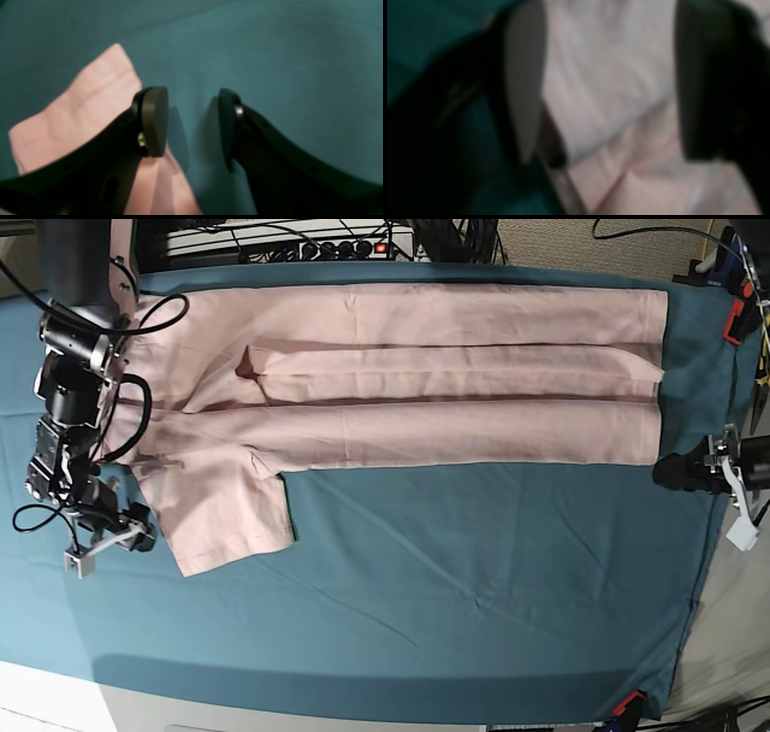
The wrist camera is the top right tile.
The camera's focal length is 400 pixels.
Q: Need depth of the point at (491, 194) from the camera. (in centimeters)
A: That's 18.7 centimeters.
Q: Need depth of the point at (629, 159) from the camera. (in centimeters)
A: That's 22.4 centimeters.
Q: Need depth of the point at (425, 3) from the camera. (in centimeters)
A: That's 15.8 centimeters.
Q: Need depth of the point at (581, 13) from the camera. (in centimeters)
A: That's 17.5 centimeters.
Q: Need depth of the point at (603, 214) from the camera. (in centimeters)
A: That's 20.0 centimeters.
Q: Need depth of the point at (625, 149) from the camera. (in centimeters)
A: That's 22.2 centimeters.
